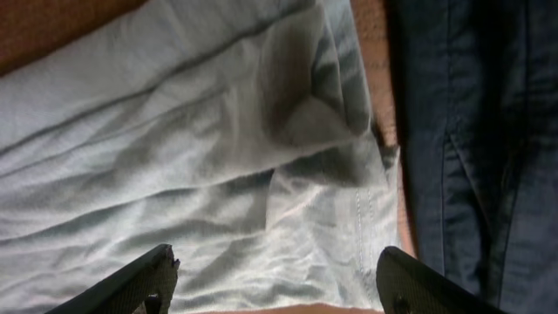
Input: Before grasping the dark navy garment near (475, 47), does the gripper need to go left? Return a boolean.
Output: false
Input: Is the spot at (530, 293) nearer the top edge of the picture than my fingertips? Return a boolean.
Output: False.
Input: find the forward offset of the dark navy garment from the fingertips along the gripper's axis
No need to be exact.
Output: Around 0.03 meters to go.
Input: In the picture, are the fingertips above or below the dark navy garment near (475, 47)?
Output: The fingertips appear below the dark navy garment near (475, 47) in the picture.
